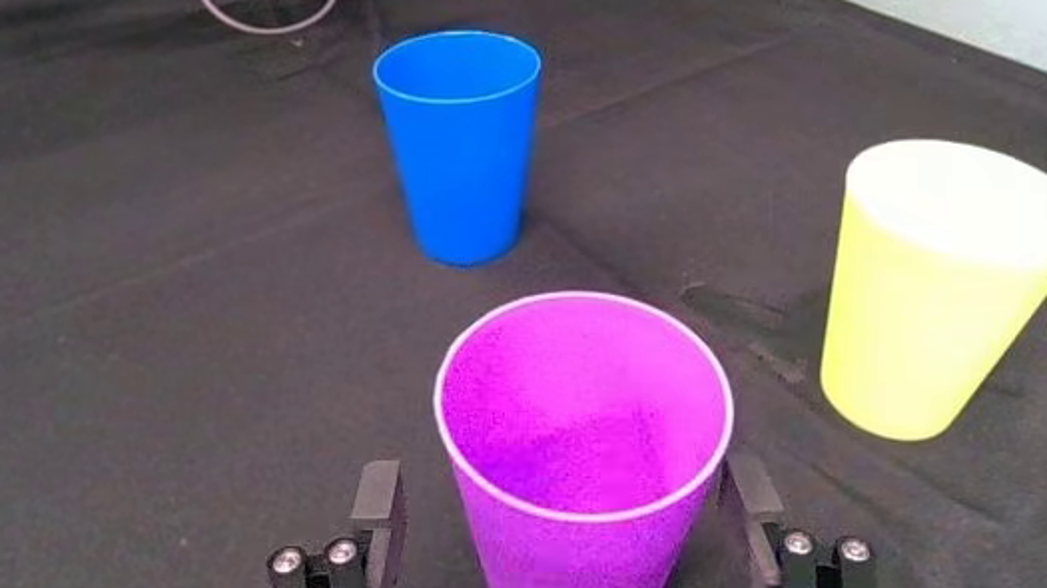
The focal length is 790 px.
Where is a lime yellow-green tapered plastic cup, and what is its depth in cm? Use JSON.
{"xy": [936, 290], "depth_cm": 21.0}
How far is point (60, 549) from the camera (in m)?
0.229
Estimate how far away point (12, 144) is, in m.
0.416
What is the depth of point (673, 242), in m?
0.341
